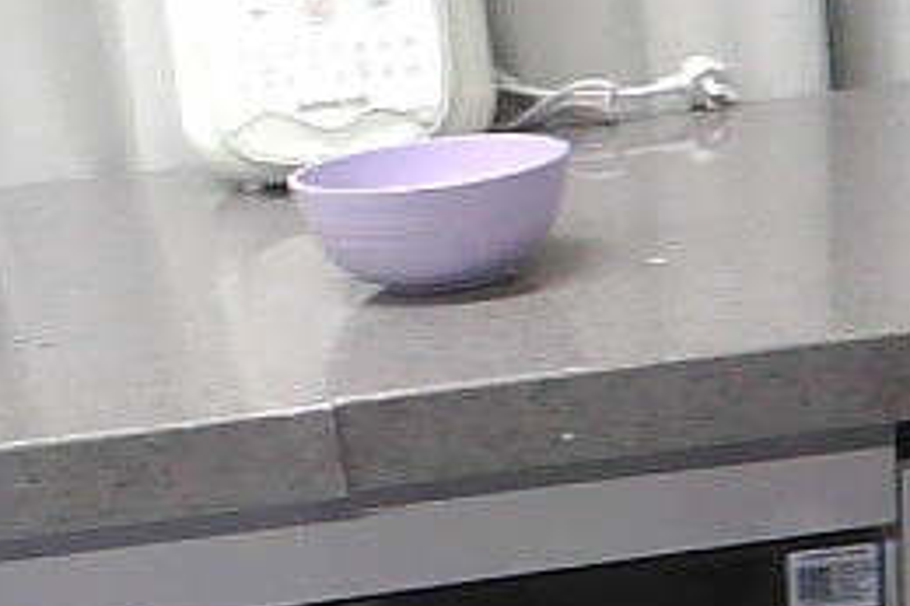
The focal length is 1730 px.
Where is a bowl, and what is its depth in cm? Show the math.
Position in the image: (435, 215)
Edge pixels: (314, 228), (557, 201)
Span in pixels = sqrt((557 - 314)^2 + (228 - 201)^2) = 244 px
Actual span: about 11.3 cm
Depth = focal length * actual span / span in pixels = 1730 * 11.3 / 244 = 80.1 cm
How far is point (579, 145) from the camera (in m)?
1.19
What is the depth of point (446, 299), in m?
0.82
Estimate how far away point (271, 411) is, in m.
0.68
